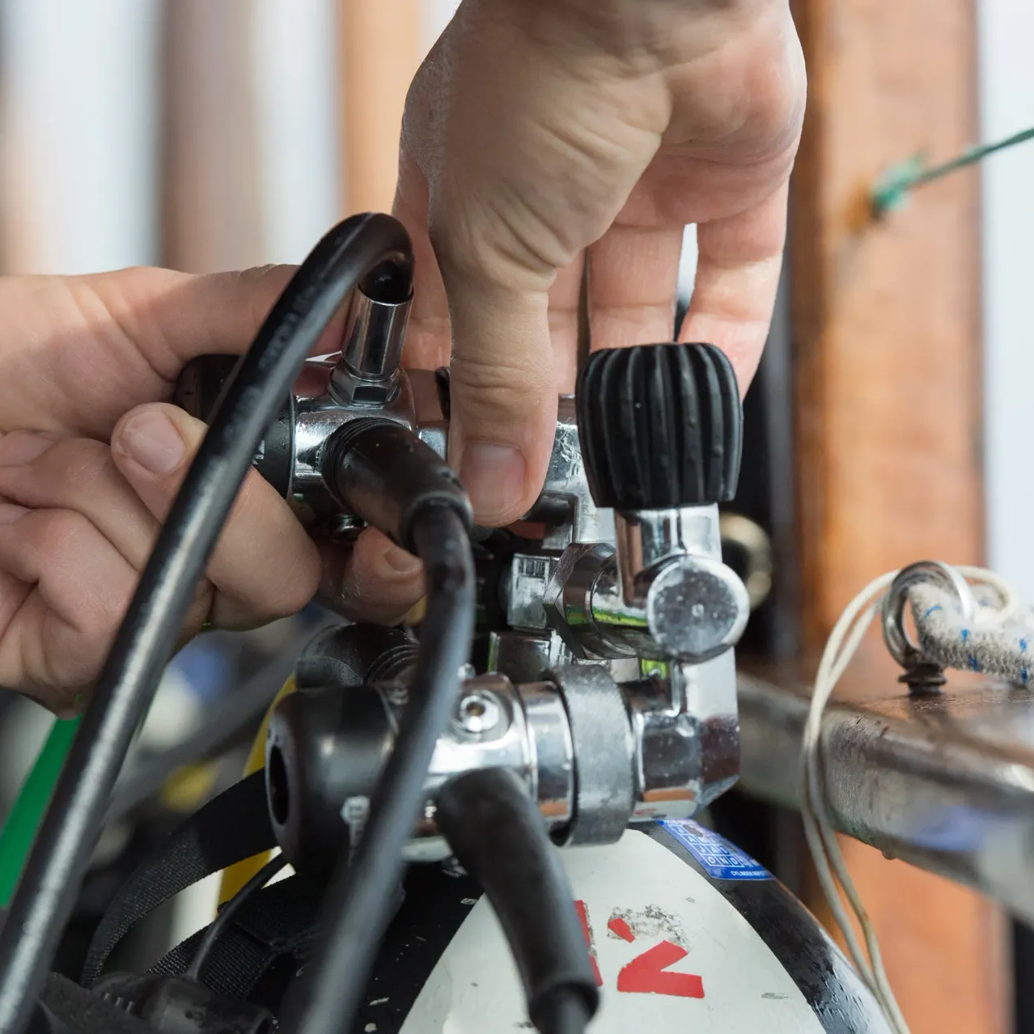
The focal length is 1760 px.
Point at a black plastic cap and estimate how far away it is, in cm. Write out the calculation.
Position in the image: (659, 425)
Opposite edges: (614, 348), (705, 503)
Size in pixels = √((705 − 614)² + (503 − 348)²) = 180 px
Real size ≈ 4.6 cm
Depth = focal length × real size ÷ size in pixels = 1760 × 4.6 ÷ 180 = 45.0 cm
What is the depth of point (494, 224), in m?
0.501
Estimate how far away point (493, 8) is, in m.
0.488
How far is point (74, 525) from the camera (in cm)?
60.7
